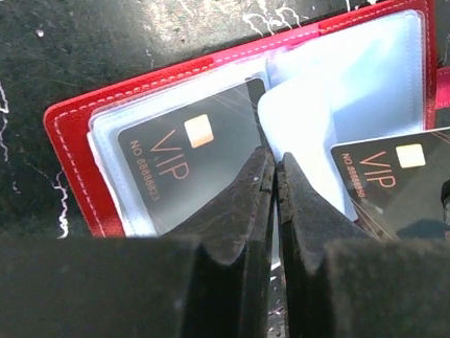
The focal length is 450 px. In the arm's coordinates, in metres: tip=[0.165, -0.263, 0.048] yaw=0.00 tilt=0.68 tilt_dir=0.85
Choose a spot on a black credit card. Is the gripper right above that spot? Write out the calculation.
Black credit card: pixel (186, 149)
Where the gripper would land: (240, 124)
Gap right in the picture ≈ -0.022 m
Gap up in the picture ≈ -0.005 m
Picture right, in the arm's axes = (cos(yaw), sin(yaw)) = (cos(0.00), sin(0.00)) = (1.000, 0.000)
Picture up, in the arm's axes = (-sin(yaw), cos(yaw)) = (0.000, 1.000)
Move = gap right · picture right + gap up · picture up = -0.022 · (1.000, 0.000) + (-0.005) · (0.000, 1.000) = (-0.022, -0.005) m
New position = tip + move = (0.165, -0.263) + (-0.022, -0.005) = (0.143, -0.268) m
Distance to move = √((-0.022)² + (-0.005)²) = 0.023 m
Lined up (within 0.02 m)? 0.023 ≥ 0.02, so no
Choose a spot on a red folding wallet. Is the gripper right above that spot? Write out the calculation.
Red folding wallet: pixel (336, 82)
Where the gripper would land: (240, 124)
Gap right in the picture ≈ 0.041 m
Gap up in the picture ≈ 0.011 m
Picture right, in the arm's axes = (cos(yaw), sin(yaw)) = (cos(0.00), sin(0.00)) = (1.000, 0.000)
Picture up, in the arm's axes = (-sin(yaw), cos(yaw)) = (0.000, 1.000)
Move = gap right · picture right + gap up · picture up = 0.041 · (1.000, 0.000) + 0.011 · (0.000, 1.000) = (0.041, 0.011) m
New position = tip + move = (0.165, -0.263) + (0.041, 0.011) = (0.206, -0.252) m
Distance to move = √(0.041² + 0.011²) = 0.042 m
Lined up (within 0.02 m)? 0.042 ≥ 0.02, so no
